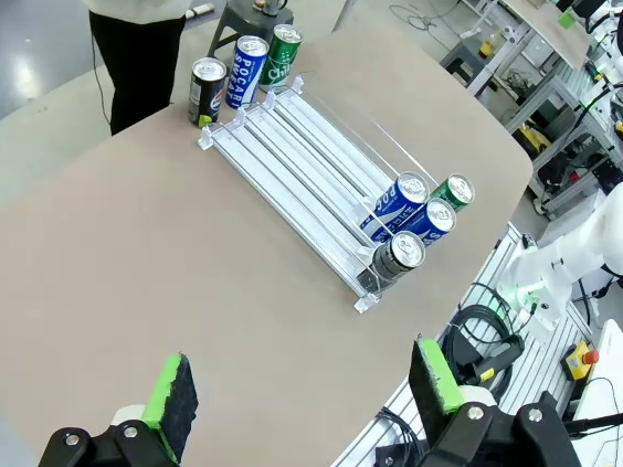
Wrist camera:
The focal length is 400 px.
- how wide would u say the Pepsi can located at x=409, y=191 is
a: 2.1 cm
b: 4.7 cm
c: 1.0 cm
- b
